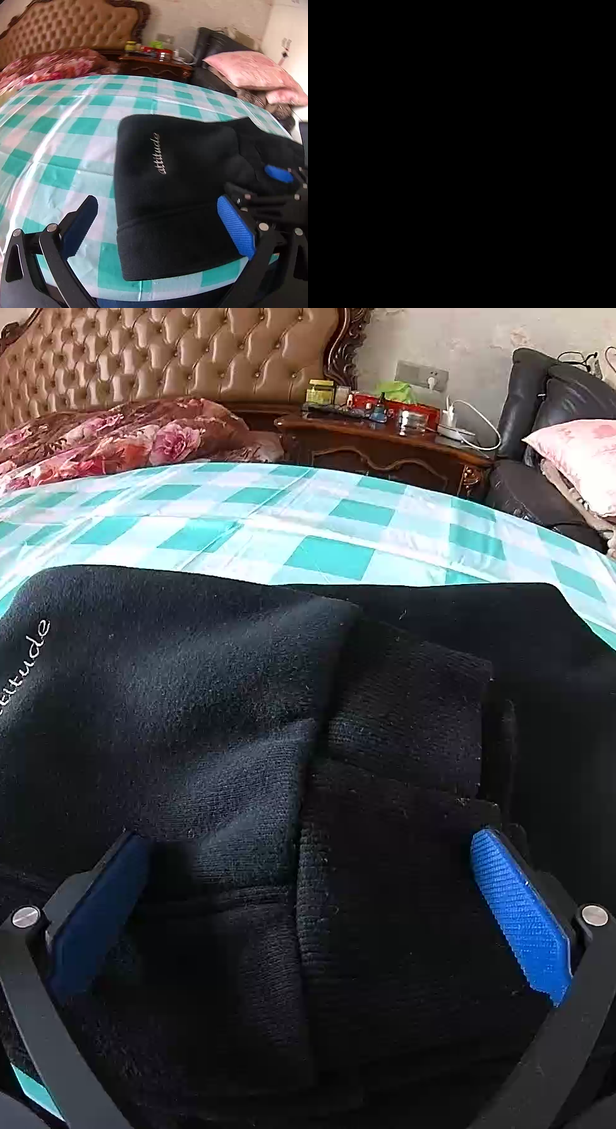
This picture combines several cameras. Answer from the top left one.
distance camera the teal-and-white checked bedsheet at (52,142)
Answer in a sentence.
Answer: The estimated depth of the teal-and-white checked bedsheet at (52,142) from the camera is 8.7 inches.
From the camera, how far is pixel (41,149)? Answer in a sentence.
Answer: Pixel (41,149) lies at roughly 8.1 inches from the camera.
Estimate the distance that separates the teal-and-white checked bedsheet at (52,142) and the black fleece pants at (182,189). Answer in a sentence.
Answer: From the teal-and-white checked bedsheet at (52,142) to the black fleece pants at (182,189) it is 9.4 inches.
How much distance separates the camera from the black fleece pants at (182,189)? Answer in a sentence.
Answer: The black fleece pants at (182,189) lies at roughly 6.0 inches from the camera.
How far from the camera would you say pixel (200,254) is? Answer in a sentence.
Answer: Pixel (200,254) sits 4.0 inches from the camera.
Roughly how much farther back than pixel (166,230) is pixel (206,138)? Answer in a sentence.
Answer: Measured from the camera, pixel (206,138) sits behind pixel (166,230) by 4.0 inches.
